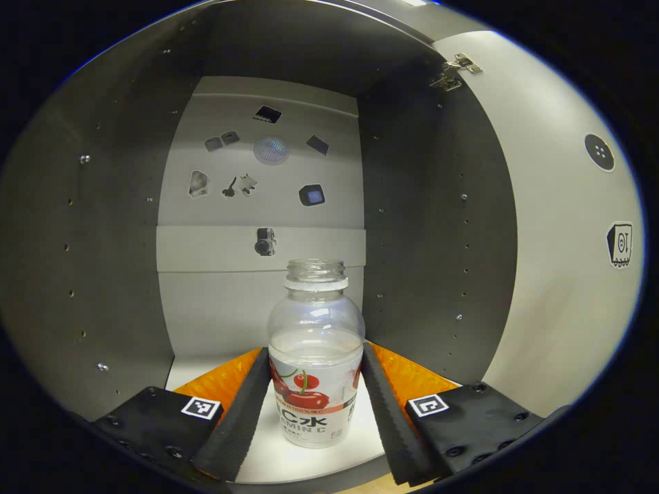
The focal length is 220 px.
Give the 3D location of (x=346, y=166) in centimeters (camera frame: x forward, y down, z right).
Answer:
(40.5, -18.0, 3.5)

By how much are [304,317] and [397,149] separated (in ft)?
1.100

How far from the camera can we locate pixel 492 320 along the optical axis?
17.6 centimetres

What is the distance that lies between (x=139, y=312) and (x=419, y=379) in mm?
280

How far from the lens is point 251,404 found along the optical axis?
7.8cm

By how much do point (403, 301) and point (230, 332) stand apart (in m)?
0.272

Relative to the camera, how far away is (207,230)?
0.931ft

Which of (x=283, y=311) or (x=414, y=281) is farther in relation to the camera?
(x=414, y=281)

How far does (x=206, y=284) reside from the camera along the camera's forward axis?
0.920 feet

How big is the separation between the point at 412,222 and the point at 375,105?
297 mm

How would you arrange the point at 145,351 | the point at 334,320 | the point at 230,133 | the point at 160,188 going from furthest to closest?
1. the point at 230,133
2. the point at 160,188
3. the point at 145,351
4. the point at 334,320

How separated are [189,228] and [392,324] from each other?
357 millimetres

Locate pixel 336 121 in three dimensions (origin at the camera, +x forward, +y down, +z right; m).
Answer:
(0.404, -0.309, 0.021)

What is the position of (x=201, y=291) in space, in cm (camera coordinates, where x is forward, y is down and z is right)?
(27.6, 7.4, -18.6)

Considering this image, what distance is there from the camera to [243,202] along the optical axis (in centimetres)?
31.5

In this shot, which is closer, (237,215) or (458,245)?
(458,245)

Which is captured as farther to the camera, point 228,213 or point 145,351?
point 228,213

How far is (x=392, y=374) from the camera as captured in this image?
9.8 centimetres

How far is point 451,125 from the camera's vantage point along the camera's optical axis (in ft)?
0.715

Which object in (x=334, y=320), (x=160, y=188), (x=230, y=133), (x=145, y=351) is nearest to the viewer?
(x=334, y=320)

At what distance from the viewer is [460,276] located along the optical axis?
0.227 metres

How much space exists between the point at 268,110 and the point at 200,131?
14.0 cm

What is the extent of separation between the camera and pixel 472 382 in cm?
17.1
